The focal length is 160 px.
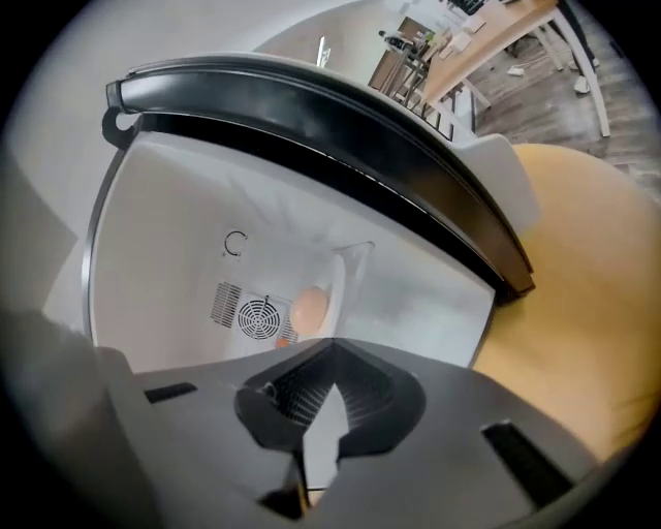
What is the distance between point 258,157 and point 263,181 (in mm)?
16

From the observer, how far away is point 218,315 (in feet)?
0.81

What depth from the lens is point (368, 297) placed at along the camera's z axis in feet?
1.02

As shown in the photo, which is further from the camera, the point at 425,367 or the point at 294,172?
the point at 294,172

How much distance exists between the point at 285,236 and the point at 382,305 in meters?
0.23

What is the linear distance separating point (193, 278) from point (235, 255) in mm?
83

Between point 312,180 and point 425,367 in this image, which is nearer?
point 425,367

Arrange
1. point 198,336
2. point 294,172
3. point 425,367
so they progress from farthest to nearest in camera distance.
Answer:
point 198,336 > point 294,172 > point 425,367

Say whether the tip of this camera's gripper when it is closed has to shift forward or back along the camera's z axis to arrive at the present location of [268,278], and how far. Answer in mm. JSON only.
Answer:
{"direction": "forward", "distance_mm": 162}

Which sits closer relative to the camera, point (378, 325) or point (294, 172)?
point (294, 172)

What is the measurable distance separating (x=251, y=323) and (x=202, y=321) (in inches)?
4.02

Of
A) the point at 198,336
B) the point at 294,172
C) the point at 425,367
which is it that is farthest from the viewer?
the point at 198,336

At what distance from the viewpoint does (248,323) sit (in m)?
0.26

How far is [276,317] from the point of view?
0.27 metres

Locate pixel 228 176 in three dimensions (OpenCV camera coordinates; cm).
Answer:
(-7.5, -6.2, 9.1)

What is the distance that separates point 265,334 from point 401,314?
25.9 centimetres

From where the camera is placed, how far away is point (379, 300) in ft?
1.02

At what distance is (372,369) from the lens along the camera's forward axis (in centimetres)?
6.8

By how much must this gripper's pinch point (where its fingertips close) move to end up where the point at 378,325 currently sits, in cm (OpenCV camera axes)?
(10.1, 8.0, 20.8)

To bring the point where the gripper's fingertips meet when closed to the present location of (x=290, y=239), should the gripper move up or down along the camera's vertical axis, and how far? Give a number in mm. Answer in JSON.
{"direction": "up", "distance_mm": 96}

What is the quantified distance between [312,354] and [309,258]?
0.707 ft

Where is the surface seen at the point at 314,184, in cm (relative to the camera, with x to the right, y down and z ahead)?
(-1.2, -4.6, 8.6)

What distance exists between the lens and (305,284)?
28.5cm

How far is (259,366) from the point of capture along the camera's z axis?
0.06 meters

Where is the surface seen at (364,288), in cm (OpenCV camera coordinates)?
(6.0, 5.1, 31.0)

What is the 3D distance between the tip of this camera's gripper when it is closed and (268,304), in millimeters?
198

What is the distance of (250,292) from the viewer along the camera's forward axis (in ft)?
0.86
